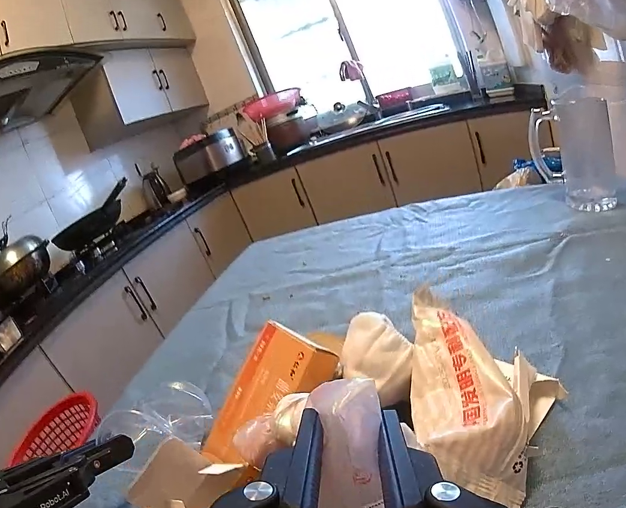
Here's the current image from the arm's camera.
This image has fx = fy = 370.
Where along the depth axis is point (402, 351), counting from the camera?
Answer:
19.5cm
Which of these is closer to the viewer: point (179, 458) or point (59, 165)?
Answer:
point (179, 458)
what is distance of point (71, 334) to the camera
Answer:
83.9cm
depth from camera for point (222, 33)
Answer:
187.0cm
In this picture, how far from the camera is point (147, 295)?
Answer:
114.0cm
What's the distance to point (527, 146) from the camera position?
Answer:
122.1cm
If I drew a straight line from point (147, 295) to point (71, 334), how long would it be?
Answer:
33.1cm
